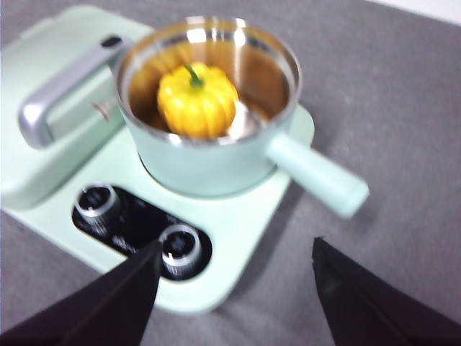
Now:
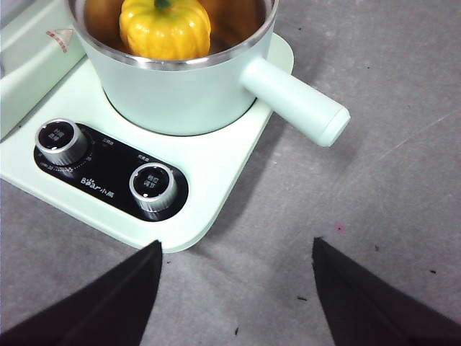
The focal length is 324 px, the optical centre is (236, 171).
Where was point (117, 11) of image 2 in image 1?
[155, 86]
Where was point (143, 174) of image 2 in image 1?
[171, 236]
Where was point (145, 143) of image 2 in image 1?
[174, 205]
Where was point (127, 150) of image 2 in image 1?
[156, 212]
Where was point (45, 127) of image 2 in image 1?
[84, 189]
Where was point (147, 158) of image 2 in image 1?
[175, 220]
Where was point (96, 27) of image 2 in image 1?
[136, 102]
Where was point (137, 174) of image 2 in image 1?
[165, 237]
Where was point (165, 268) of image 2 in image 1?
[186, 326]
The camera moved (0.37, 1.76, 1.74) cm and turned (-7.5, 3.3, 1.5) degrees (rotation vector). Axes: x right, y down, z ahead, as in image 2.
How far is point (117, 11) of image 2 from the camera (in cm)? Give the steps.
In image 1: (155, 86)
Lens distortion: small
With the camera's turn undone = (155, 86) rotated by (7.5, -3.3, -1.5) degrees = (128, 39)
Disparity in y = 39 − 11 = 28 px
Pixels from centre = 39 − 171 = -132 px
Depth = (focal length × move down − pixels from centre × move ahead) / disparity = (324 × 1.76 − (-132) × 1.74) / 28 = (570.24 − (-229.68)) / 28 = 799.92 / 28 = 28.6 cm
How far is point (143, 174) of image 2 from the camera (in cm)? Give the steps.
In image 1: (171, 236)
Lens distortion: small
With the camera's turn undone = (171, 236) rotated by (7.5, -3.3, -1.5) degrees = (154, 195)
Disparity in y = 195 − 174 = 21 px
Pixels from centre = 195 − 171 = 24 px
Depth = (focal length × move down − pixels from centre × move ahead) / disparity = (324 × 1.76 − 24 × 1.74) / 21 = (570.24 − 41.76) / 21 = 528.48 / 21 = 25.2 cm
